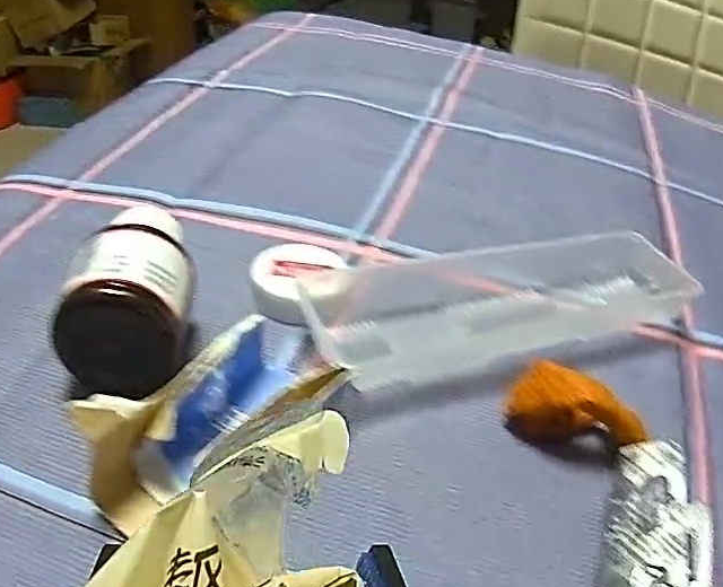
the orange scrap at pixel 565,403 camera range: 0.215 m.
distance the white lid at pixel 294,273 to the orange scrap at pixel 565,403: 0.115 m.
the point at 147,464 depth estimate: 0.184 m.
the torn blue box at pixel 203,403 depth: 0.195 m.
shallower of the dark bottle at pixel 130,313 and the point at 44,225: The dark bottle at pixel 130,313.
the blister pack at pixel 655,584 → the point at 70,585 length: 0.157 m.
